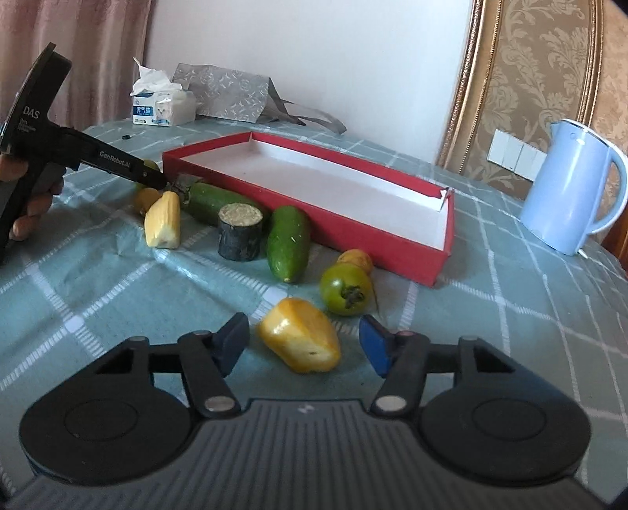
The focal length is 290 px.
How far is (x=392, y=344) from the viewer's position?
9.7cm

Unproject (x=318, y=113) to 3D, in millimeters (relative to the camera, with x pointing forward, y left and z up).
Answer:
(663, -30, 333)

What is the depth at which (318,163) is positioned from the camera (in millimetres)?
414

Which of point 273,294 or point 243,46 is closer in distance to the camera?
point 273,294

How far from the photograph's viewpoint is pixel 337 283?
176 mm

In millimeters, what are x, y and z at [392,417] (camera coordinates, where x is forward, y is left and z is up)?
(53, -19, -36)

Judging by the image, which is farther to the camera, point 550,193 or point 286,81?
point 286,81

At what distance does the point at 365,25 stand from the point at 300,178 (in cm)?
66.0

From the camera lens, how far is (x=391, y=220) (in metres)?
0.318

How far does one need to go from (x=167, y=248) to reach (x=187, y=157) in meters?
0.172

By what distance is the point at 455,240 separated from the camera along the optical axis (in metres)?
0.318

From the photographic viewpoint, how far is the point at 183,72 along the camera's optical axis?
605 millimetres

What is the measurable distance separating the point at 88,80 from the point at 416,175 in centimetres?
123.9

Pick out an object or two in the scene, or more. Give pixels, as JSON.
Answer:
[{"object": "small yellow fruit", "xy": [355, 259]}]

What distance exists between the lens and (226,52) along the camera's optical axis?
849mm

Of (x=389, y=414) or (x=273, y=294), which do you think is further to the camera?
(x=273, y=294)

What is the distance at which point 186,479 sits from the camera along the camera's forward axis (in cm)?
3.4

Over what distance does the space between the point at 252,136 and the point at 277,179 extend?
0.440 ft
